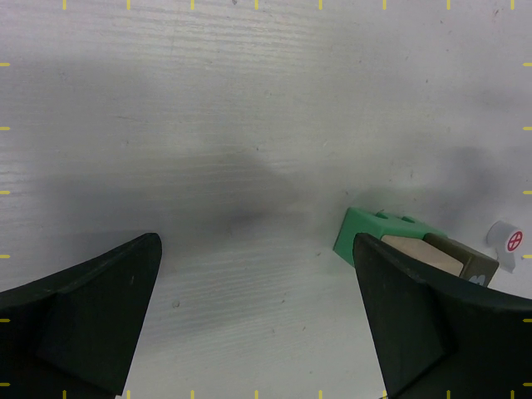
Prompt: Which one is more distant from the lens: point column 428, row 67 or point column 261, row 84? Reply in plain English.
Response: Of point column 428, row 67 and point column 261, row 84, the more remote from the camera is point column 428, row 67.

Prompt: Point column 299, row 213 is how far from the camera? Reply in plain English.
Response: The estimated depth of point column 299, row 213 from the camera is 17.4 cm.

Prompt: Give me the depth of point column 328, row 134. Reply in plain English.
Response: The camera depth at point column 328, row 134 is 16.4 cm.

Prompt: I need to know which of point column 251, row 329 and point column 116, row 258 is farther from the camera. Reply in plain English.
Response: Between point column 251, row 329 and point column 116, row 258, the object deeper in the scene is point column 251, row 329.

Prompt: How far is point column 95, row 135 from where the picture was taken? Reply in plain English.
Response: The depth of point column 95, row 135 is 12.1 cm.

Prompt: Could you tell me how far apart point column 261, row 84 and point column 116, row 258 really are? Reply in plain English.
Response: The segment joining point column 261, row 84 and point column 116, row 258 has a length of 9.1 cm.

